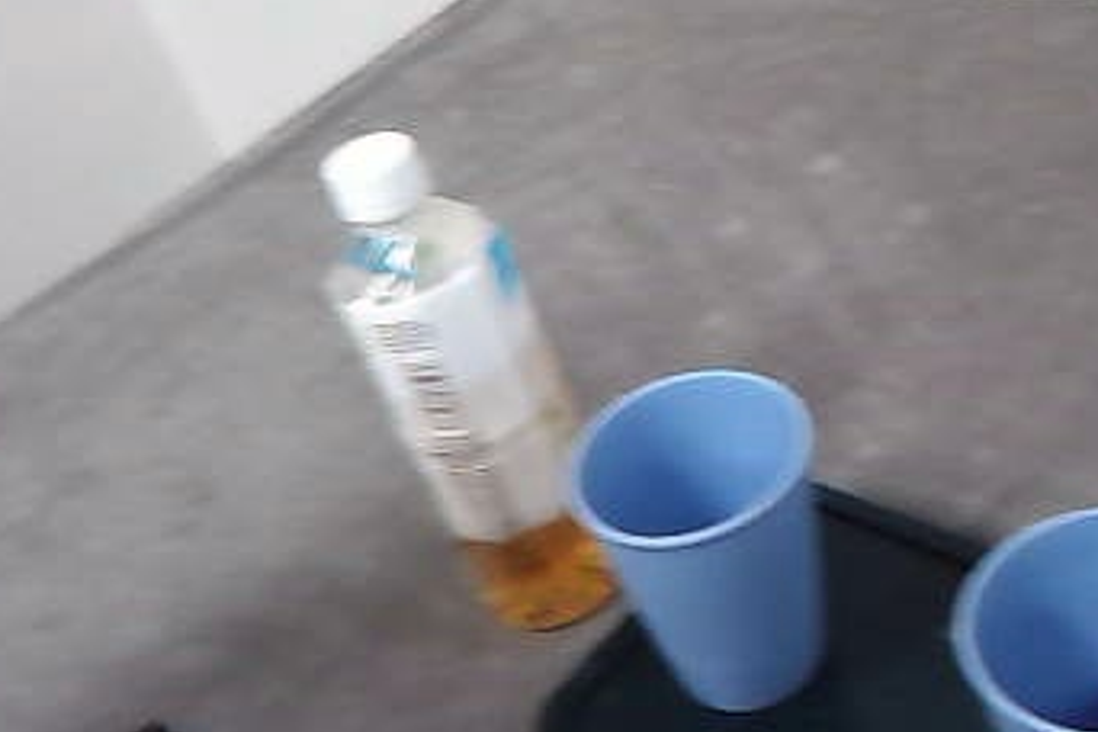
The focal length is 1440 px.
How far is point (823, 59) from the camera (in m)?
0.870
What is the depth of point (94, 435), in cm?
77.4
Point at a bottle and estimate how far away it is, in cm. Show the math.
Location: (428, 287)
Edge pixels: (393, 416), (545, 338)
Size in the image = √((545 − 393)² + (416 − 338)²) = 171 px
Actual size ≈ 6.1 cm
Distance = focal length × actual size / size in the image = 1440 × 6.1 / 171 = 51.4 cm
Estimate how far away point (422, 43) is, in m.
1.038
